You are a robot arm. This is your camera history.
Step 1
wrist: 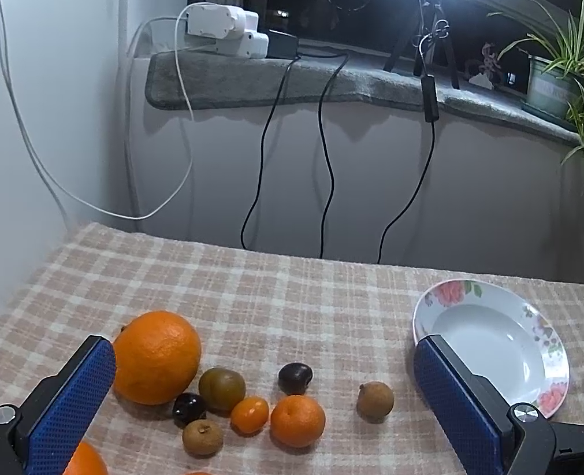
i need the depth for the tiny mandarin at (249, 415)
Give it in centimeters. Approximately 22.0 centimetres.
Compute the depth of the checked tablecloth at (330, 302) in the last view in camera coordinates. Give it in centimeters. About 35.1 centimetres from the camera.
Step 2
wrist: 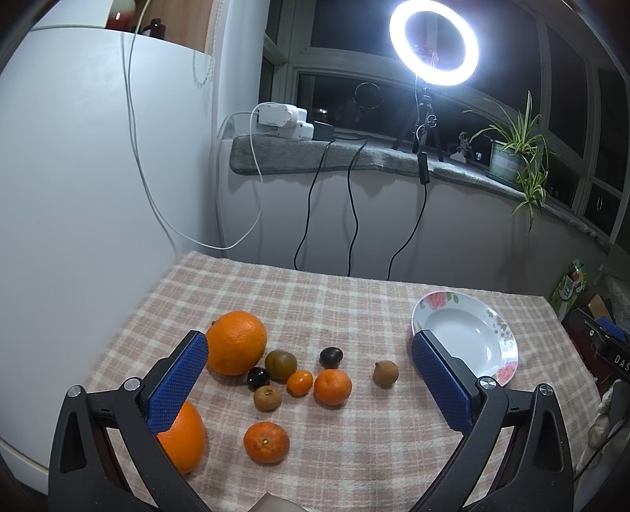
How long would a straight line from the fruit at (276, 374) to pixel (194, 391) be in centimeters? I get 9.1 centimetres.
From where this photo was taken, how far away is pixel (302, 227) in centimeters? Maybe 56.3 centimetres.
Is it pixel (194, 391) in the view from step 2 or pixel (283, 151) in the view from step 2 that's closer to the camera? That's pixel (194, 391) in the view from step 2.
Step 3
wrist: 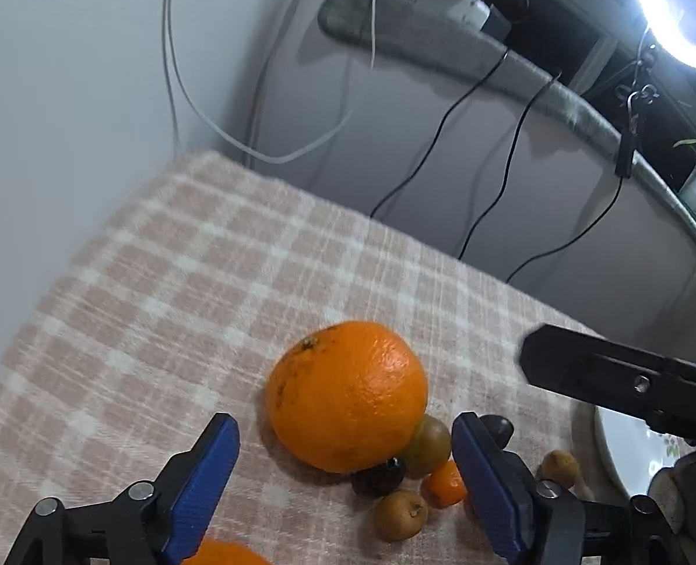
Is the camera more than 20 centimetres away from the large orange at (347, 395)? No.
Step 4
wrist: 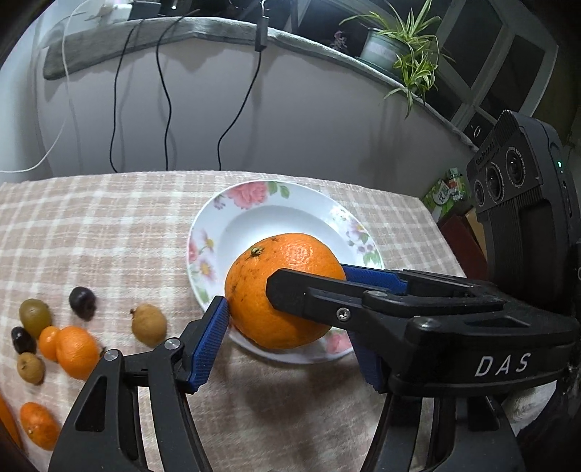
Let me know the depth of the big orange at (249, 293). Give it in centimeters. 10.9 centimetres, roughly.
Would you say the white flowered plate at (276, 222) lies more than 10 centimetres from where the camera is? Yes.
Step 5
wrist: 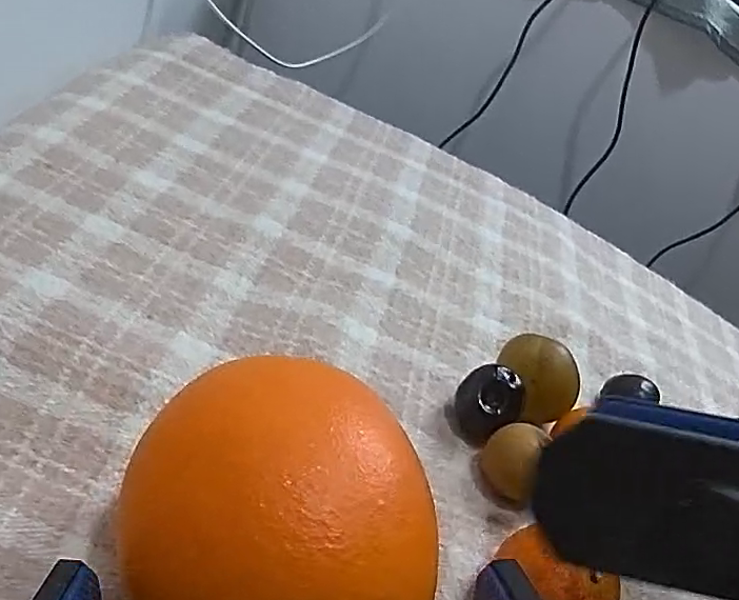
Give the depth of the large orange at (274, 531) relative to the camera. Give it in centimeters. I'd say 9.7 centimetres.
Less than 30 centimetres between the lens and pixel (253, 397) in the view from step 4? Yes.
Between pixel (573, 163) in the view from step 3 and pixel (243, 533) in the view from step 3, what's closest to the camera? Should be pixel (243, 533) in the view from step 3.
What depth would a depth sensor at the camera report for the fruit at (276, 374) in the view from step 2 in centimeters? It's about 23.0 centimetres away.
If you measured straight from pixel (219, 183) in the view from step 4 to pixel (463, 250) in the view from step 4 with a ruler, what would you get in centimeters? roughly 81.9 centimetres
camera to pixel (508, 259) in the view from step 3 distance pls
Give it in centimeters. The camera is 52.1 centimetres from pixel (508, 259) in the view from step 3.
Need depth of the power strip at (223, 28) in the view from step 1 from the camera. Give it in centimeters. Close to 42.6 centimetres.
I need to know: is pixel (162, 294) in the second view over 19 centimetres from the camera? Yes.
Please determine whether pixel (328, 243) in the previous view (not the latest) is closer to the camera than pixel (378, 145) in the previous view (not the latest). Yes.
